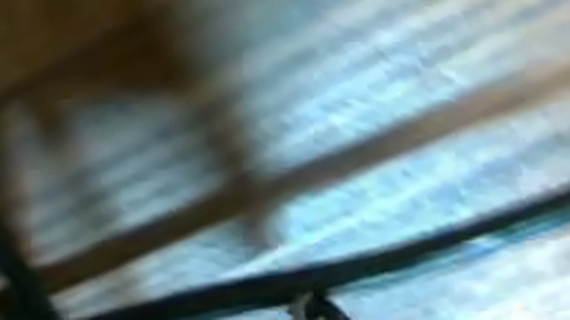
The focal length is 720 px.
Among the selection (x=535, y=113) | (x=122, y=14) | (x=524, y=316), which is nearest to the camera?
(x=122, y=14)

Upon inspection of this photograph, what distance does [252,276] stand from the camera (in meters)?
0.113

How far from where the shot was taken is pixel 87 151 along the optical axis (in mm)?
96

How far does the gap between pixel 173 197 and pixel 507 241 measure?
0.053m

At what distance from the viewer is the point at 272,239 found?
4.33 inches

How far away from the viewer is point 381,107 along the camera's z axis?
0.102m

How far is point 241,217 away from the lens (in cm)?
10.7

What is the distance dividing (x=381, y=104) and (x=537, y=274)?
43 mm

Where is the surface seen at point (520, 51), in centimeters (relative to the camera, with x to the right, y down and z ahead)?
(3.2, -1.5, 10.3)

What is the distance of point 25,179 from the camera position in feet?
0.316

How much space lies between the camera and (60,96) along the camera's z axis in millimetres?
91

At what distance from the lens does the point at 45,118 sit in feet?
0.303

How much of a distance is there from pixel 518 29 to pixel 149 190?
0.055 meters

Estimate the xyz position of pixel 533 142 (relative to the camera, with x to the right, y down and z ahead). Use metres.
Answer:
(0.035, -0.003, 0.111)

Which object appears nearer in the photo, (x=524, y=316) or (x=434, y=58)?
(x=434, y=58)

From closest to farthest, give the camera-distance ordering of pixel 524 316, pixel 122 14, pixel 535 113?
pixel 122 14
pixel 535 113
pixel 524 316

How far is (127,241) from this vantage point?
4.13 inches

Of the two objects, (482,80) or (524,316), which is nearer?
(482,80)

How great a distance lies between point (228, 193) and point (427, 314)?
0.041 meters

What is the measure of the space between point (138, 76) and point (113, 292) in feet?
0.118

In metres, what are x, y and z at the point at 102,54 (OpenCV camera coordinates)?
(-0.023, -0.014, 0.090)
